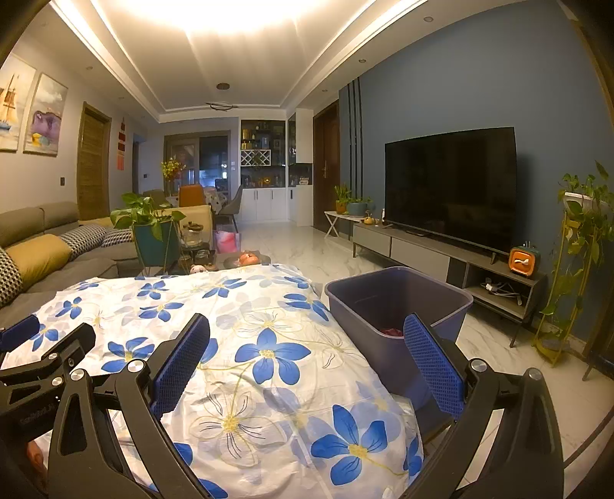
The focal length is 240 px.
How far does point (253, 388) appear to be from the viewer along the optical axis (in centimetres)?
24.1

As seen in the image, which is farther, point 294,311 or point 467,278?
point 467,278

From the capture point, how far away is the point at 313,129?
434.7cm

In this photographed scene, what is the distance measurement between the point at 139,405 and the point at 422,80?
258.7cm

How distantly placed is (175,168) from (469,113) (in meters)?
3.867

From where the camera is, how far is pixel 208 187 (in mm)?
3388

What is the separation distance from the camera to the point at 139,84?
2.196m

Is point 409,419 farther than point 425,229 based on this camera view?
No

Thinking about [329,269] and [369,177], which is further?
[369,177]

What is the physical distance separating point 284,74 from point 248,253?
3329 millimetres

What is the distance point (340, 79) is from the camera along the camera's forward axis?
2759 mm

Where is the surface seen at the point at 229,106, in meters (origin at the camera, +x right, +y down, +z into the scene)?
(-1.272, -2.419, 3.260)

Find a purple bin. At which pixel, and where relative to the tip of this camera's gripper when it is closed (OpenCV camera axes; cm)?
[399, 303], offset (22.6, 8.9, 40.8)

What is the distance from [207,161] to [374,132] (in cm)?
364.9

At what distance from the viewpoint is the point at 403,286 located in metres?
0.531

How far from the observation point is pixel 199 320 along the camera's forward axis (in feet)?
0.319

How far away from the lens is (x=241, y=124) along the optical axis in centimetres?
451.2

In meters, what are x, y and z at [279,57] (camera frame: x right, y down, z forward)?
(-0.361, -2.623, 2.394)
